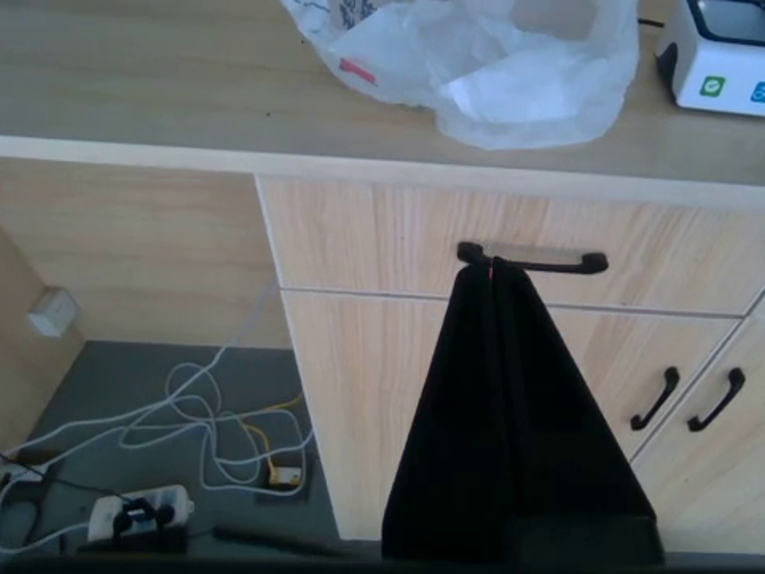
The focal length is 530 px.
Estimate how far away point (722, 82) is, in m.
0.447
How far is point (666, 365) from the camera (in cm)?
57.3
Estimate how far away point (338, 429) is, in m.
0.687
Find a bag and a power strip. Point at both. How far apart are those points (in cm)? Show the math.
Bag: pixel (470, 58), depth ≈ 29.8 cm
Power strip: pixel (134, 514), depth ≈ 104.2 cm
Offset in the image plane ≈ 85.4 cm
Depth offset = 104.2 - 29.8 = 74.4 cm
Straight-line distance = √(offset in the image plane² + depth offset²) = √(85.4² + 74.4²) = 113.3 cm
